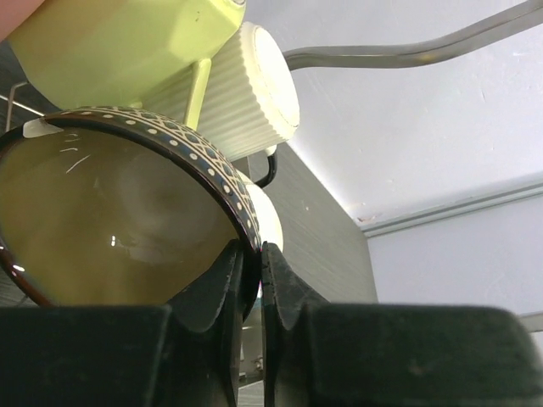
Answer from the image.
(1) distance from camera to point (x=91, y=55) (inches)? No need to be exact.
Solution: 7 inches
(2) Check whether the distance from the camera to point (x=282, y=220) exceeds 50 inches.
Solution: no
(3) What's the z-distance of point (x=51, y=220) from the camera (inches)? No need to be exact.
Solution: 6 inches
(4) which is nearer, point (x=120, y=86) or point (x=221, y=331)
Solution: point (x=221, y=331)
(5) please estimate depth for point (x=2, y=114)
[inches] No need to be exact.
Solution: 9 inches
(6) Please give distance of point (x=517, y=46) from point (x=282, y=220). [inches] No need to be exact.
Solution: 17 inches
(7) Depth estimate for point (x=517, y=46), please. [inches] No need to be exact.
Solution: 22 inches
